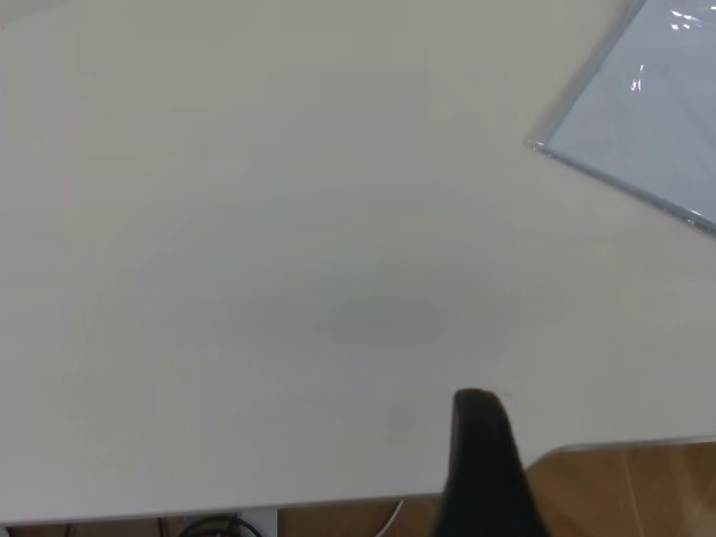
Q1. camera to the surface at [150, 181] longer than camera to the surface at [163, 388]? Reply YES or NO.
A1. YES

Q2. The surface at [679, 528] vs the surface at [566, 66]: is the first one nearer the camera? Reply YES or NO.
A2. NO

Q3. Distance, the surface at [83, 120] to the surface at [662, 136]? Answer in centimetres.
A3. About 47 centimetres

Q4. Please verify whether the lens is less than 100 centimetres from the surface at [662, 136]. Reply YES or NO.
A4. YES

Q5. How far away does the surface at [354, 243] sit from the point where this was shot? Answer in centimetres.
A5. About 53 centimetres

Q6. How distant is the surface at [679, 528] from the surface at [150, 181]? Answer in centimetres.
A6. About 102 centimetres

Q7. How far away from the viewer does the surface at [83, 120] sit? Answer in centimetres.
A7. About 58 centimetres

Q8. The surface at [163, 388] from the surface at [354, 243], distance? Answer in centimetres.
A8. About 17 centimetres

